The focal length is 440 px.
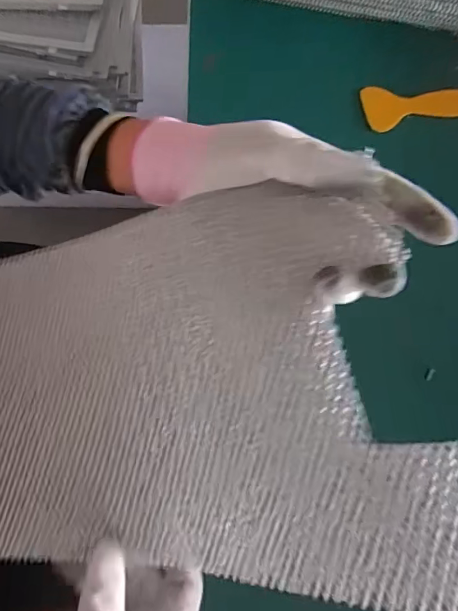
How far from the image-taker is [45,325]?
0.323 m

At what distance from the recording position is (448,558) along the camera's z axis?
22.4 cm

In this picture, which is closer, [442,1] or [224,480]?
[224,480]

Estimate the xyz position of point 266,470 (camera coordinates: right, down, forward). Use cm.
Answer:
(1.2, 7.6, 26.2)

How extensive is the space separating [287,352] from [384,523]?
76mm

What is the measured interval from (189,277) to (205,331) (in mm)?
32

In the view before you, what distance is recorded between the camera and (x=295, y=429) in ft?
0.826

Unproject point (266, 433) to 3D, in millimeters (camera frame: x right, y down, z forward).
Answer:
(12, 59, 260)

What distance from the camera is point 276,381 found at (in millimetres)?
253

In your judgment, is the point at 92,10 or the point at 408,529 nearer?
the point at 408,529

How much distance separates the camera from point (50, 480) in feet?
1.040

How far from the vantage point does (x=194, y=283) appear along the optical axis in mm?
274

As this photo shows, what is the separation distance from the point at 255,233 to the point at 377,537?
0.471 ft

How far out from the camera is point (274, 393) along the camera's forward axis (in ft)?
0.834

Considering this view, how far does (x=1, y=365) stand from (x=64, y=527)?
114 mm

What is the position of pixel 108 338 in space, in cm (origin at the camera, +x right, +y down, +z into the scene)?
(-8.5, 1.9, 30.2)

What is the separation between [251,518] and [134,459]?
0.249ft

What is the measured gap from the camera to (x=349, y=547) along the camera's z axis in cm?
24.6

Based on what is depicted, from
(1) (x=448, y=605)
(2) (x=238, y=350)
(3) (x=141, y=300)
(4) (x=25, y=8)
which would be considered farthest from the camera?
(4) (x=25, y=8)

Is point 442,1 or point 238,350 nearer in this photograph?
point 238,350

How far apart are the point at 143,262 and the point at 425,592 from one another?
19.4cm

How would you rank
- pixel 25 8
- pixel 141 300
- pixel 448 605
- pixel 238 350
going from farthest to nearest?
pixel 25 8 → pixel 141 300 → pixel 238 350 → pixel 448 605

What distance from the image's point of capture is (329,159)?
0.226 meters
